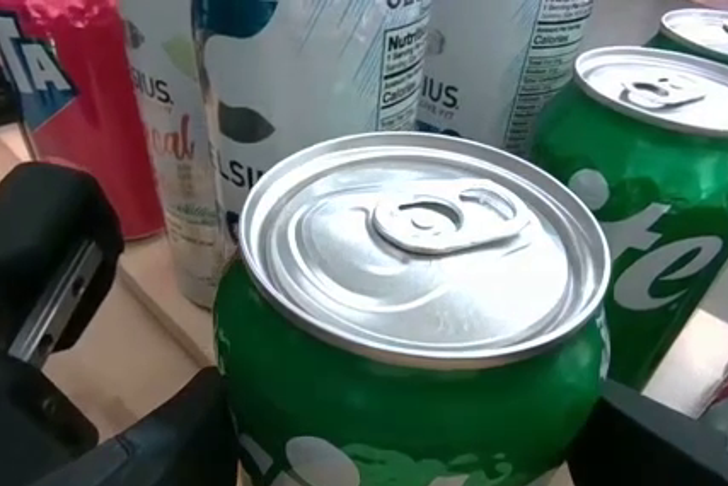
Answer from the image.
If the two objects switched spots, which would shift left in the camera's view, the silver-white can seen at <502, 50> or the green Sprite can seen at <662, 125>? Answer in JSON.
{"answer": "the green Sprite can"}

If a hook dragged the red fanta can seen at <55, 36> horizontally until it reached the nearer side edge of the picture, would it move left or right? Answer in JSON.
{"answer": "left"}

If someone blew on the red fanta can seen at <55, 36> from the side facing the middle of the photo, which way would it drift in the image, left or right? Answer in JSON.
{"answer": "left"}

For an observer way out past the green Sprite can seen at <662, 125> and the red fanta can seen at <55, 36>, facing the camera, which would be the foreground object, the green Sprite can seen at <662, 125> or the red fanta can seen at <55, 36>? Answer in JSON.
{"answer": "the red fanta can"}

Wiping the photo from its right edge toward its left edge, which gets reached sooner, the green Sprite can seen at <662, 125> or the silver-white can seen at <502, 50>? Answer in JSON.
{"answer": "the green Sprite can"}

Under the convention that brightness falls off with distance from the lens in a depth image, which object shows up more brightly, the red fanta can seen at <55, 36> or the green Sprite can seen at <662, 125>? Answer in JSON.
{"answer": "the green Sprite can"}

